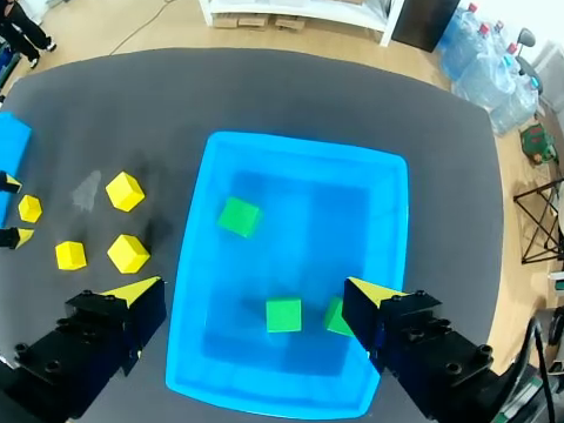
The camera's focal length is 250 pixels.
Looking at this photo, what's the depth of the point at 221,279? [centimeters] Roughly 24cm.
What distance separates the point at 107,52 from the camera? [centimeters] Roughly 120cm.
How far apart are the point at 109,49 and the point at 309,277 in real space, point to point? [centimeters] Roughly 202cm.
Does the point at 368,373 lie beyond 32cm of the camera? No.
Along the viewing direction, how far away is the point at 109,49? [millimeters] Roughly 1201mm.
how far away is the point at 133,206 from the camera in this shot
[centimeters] Roughly 25cm.
